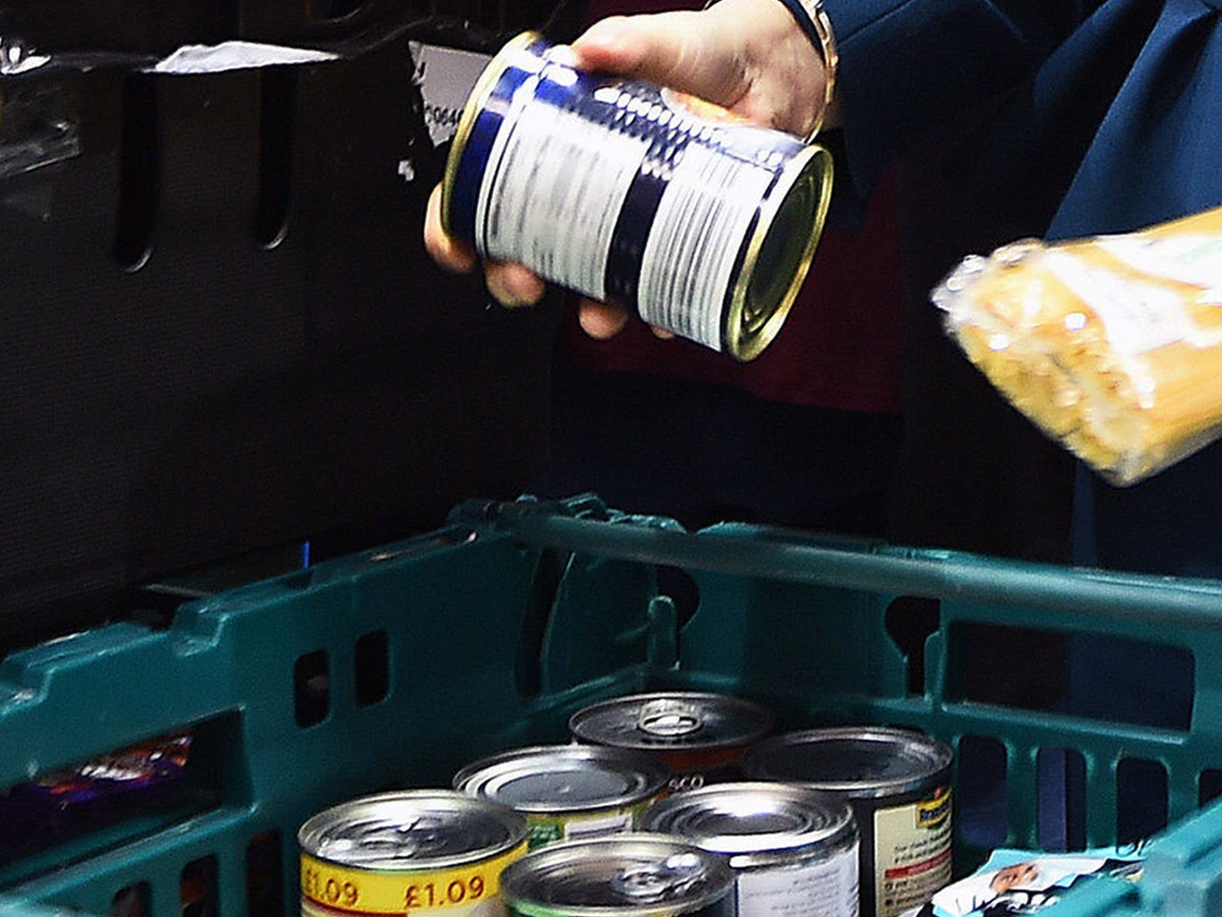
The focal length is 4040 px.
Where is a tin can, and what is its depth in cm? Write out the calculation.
Position in the image: (638, 196)
Edges: (460, 123), (806, 268)
Apparent size = sqrt((806 - 460)**2 + (268 - 123)**2) = 375 px
Actual size ~ 11.2 cm
Distance from the camera = focal length * actual size / apparent size = 4040 * 11.2 / 375 = 120.7 cm
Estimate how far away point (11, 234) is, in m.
1.237
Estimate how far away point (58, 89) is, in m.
1.246
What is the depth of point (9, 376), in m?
1.249
